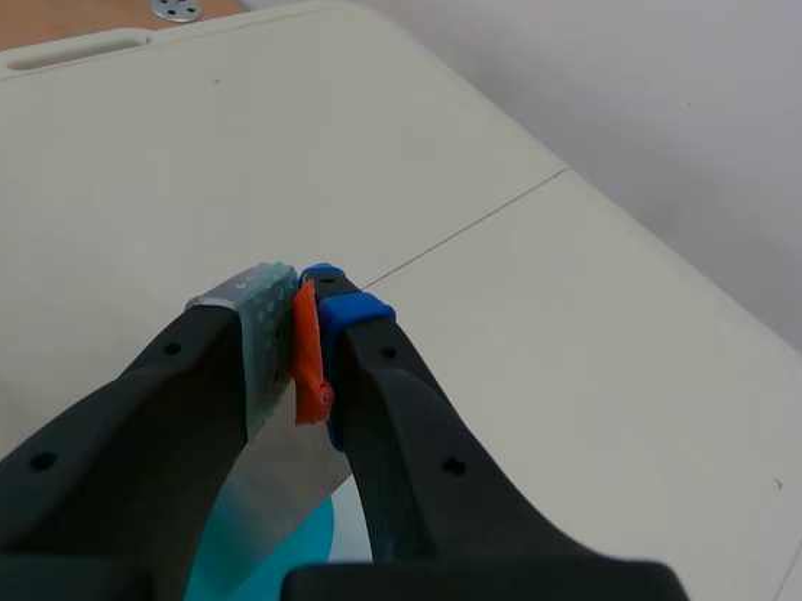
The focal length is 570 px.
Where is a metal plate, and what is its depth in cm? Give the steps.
Position in the image: (177, 9)
Opposite edges: (150, 2), (201, 13)
Apparent size = √((201 - 150)² + (13 - 2)²) = 52 px
Actual size ≈ 7.4 cm
Distance = focal length · actual size / apparent size = 570 · 7.4 / 52 = 81.1 cm
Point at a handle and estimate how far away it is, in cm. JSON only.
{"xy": [64, 51], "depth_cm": 40.5}
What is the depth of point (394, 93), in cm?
45.4
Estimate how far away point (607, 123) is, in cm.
55.1
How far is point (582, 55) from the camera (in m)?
0.539
